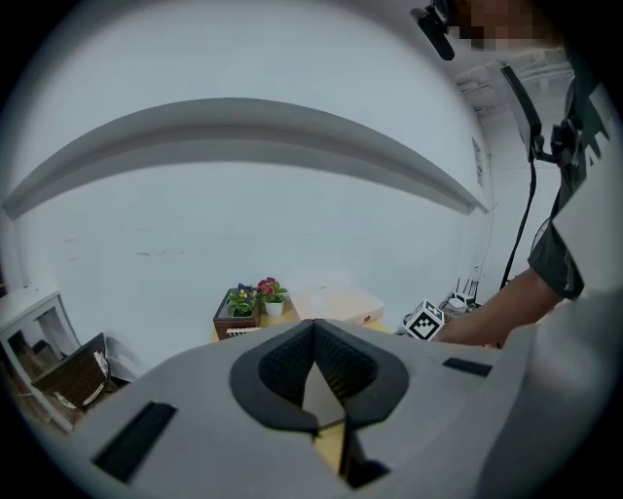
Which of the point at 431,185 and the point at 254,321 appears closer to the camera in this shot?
the point at 254,321

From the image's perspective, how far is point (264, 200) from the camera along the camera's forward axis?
1.735 ft

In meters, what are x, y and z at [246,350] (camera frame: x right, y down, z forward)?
(-0.035, 0.053, 0.065)

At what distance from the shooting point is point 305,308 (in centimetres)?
50.1

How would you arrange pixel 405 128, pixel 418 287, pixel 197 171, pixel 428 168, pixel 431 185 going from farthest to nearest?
1. pixel 418 287
2. pixel 431 185
3. pixel 428 168
4. pixel 405 128
5. pixel 197 171

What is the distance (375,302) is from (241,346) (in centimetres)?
56.3

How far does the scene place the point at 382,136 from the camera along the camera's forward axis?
1.592 ft

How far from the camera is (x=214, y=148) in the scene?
42.3 cm

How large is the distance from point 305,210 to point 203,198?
39.4cm

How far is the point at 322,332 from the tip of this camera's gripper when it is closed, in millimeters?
17

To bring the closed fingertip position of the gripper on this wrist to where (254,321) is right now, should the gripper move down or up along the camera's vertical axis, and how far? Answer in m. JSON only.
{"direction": "down", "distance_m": 0.156}

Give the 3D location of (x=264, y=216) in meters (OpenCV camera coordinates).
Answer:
(-0.188, -0.125, 0.541)

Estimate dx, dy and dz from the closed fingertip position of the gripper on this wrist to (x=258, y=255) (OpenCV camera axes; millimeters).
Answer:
(-225, -28, 451)

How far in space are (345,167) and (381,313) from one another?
640mm

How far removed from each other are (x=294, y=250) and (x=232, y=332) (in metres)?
0.375

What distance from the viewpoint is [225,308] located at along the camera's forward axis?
420mm

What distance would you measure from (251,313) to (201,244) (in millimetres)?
321

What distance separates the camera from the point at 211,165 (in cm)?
43.5

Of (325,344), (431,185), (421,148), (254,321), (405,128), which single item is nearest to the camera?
(325,344)

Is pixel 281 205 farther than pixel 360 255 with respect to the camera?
No

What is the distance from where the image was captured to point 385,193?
71.6 centimetres

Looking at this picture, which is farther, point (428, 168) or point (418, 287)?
point (418, 287)

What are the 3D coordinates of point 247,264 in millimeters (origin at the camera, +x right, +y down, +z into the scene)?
(-259, 60, 552)

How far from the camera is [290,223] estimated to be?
1.905 ft

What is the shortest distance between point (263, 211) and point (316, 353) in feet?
1.735

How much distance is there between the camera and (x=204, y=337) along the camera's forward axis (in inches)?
21.01

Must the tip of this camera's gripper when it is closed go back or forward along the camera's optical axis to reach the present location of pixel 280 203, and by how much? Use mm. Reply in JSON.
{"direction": "forward", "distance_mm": 442}
